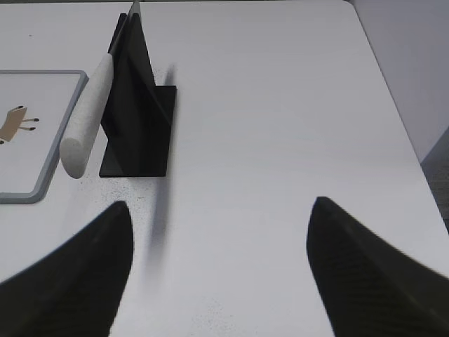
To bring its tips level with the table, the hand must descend 0.225 m.
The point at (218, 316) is 0.000 m above the table.
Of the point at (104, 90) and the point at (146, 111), the point at (104, 90) is higher.
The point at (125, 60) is 0.113 m above the table.
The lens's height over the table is 0.337 m.
